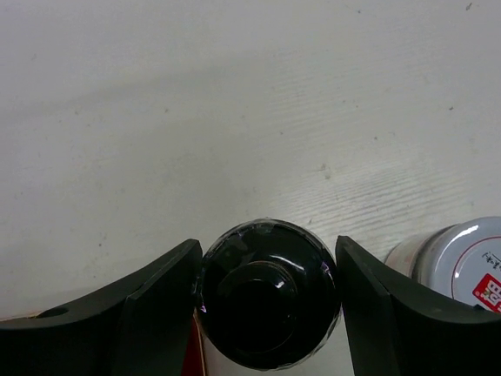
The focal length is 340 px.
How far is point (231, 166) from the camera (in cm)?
25.6
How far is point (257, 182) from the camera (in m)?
0.252
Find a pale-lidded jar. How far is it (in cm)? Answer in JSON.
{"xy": [487, 268], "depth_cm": 14.0}
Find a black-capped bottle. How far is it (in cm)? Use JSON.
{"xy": [265, 294], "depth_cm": 9.6}
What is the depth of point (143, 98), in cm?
27.3
